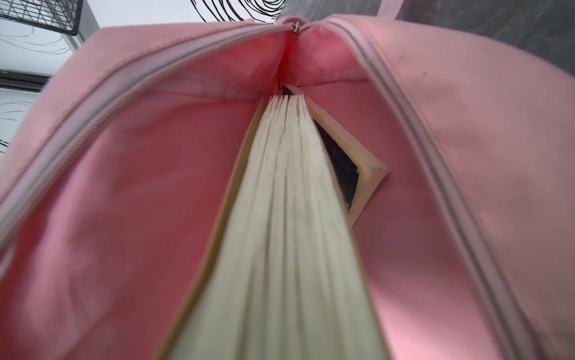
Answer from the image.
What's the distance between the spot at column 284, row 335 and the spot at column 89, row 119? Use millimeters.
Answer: ~85 millimeters
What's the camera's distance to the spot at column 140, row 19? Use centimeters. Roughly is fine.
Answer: ~47 centimeters
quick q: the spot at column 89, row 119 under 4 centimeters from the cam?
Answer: no
